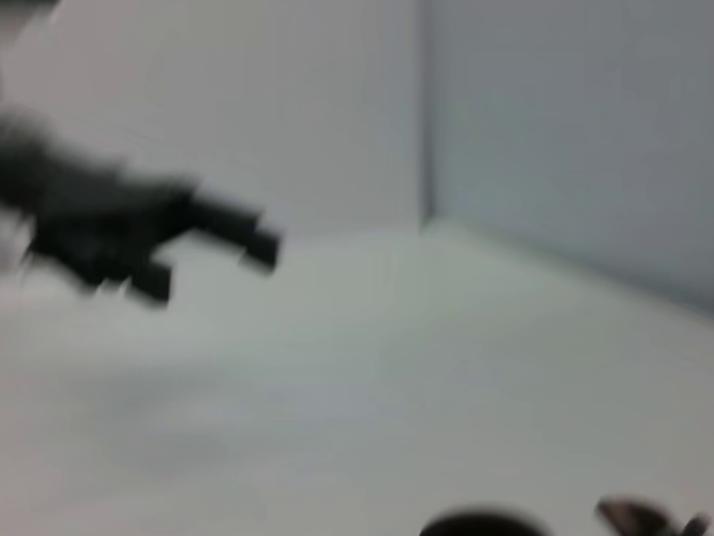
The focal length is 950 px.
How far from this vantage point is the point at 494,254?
0.836 meters

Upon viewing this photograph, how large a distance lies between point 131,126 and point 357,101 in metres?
0.222

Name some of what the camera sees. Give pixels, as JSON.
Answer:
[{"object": "spout", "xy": [639, 522]}]

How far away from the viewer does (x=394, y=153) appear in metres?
0.973

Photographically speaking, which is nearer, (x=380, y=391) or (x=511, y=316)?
(x=380, y=391)

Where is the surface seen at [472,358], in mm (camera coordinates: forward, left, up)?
(603, -73, -58)

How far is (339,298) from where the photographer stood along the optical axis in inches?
28.72

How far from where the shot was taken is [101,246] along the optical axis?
47.2 cm

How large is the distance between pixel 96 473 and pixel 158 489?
0.121ft

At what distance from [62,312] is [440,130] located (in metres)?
0.437

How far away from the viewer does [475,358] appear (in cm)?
60.3

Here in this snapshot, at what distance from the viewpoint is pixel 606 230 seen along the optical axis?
0.785 meters

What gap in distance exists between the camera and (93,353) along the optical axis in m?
0.633

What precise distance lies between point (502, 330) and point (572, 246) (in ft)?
0.665

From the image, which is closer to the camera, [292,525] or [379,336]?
[292,525]

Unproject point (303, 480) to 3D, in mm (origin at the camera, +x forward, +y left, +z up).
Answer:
(458, 26, -102)

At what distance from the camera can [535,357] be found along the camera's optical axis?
1.978 feet

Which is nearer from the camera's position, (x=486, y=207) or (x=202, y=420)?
(x=202, y=420)
